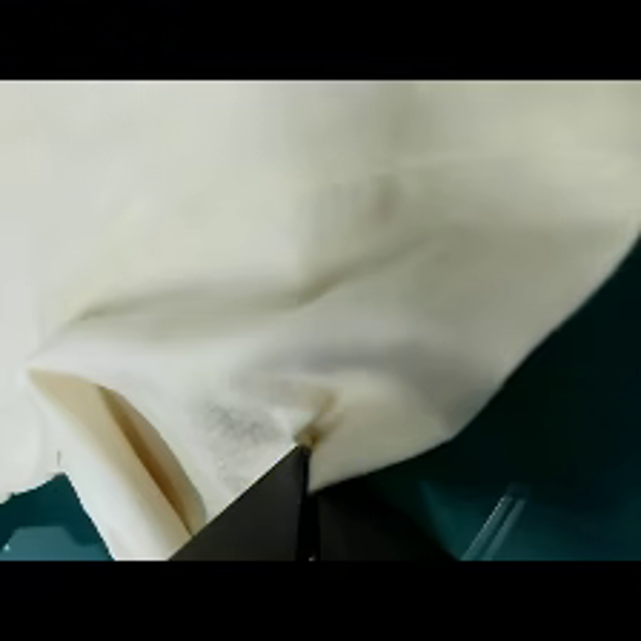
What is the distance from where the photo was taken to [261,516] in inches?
4.84

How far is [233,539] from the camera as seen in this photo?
0.115 metres

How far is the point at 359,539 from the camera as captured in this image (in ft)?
0.372
